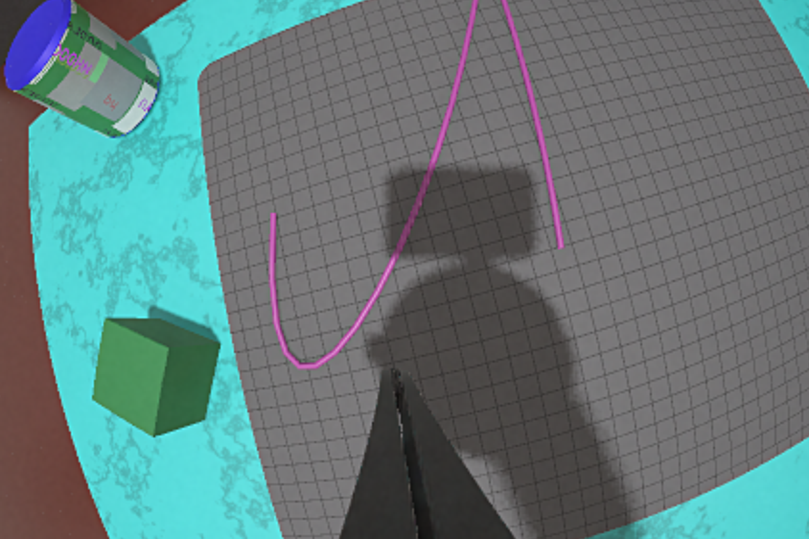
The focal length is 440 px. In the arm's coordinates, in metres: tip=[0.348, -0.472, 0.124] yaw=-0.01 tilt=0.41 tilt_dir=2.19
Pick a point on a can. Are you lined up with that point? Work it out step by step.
Can: pixel (81, 70)
Going straight down, the gripper lands at: (428, 349)
Error right in the image ≈ -0.213 m
Error up in the image ≈ 0.165 m
Image right, in the arm's axes = (cos(yaw), sin(yaw)) = (cos(-0.01), sin(-0.01)) = (1.000, -0.010)
Image up, in the arm's axes = (-sin(yaw), cos(yaw)) = (0.010, 1.000)
Move = error right × image right + error up × image up = -0.213 × (1.000, -0.010) + 0.165 × (0.010, 1.000) = (-0.211, 0.167) m
Target = tip + move = (0.348, -0.472) + (-0.211, 0.167) = (0.137, -0.305) m
Distance to move = √((-0.211)² + 0.167²) = 0.269 m
Lined up (within 0.02 m)? 0.269 ≥ 0.02, so no
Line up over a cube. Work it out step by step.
Cube: pixel (154, 373)
Going straight down, the gripper lands at: (428, 349)
Error right in the image ≈ -0.139 m
Error up in the image ≈ -0.019 m
Image right, in the arm's axes = (cos(yaw), sin(yaw)) = (cos(-0.01), sin(-0.01)) = (1.000, -0.010)
Image up, in the arm's axes = (-sin(yaw), cos(yaw)) = (0.010, 1.000)
Move = error right × image right + error up × image up = -0.139 × (1.000, -0.010) + (-0.019) × (0.010, 1.000) = (-0.139, -0.018) m
Target = tip + move = (0.348, -0.472) + (-0.139, -0.018) = (0.209, -0.490) m
Distance to move = √((-0.139)² + (-0.018)²) = 0.140 m
Lined up before moving (within 0.02 m)? 0.140 ≥ 0.02, so no
